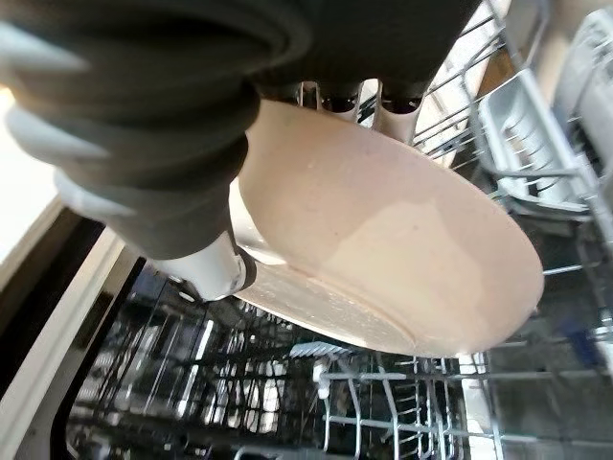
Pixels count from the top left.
Give the depth of the spot at 515,315 relative to the camera. Tell me briefly.
Roughly 11.3 cm.
Is the spot at 267,123 in front of the spot at 67,186, as seen from the camera? Write 1 for yes and 0 for no.
0
So how far away from us is the spot at 248,157 in this picture? Tell me briefly.
Somewhere near 9.0 cm.
From the viewpoint of this shot, is the spot at 308,121 under 3.4 cm away? Write 1 for yes and 0 for no.
0
